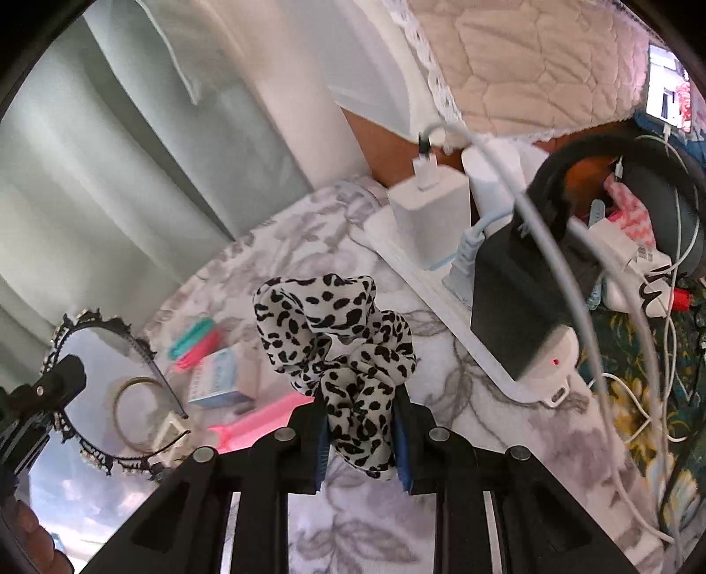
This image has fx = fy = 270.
Input: Point to the pale blue box.
Output: (223, 375)
Input: Find the black adapter. Give the pixel, then the depth in centimetres.
Output: (516, 300), 8.0 cm
Input: At what distance from the camera does the point at (540, 130) appear (centimetres)? Number only.
Output: 13.7
Input: I want to know how far the point at (379, 102) is from the camera. [centimetres] Number only.
Output: 15.4
Input: Work out whether the point at (463, 236) or the white power strip located at (424, 283) is the more distant one.
Output: white power strip located at (424, 283)
Input: Find a white charger and give the pixel.
Output: (426, 212)
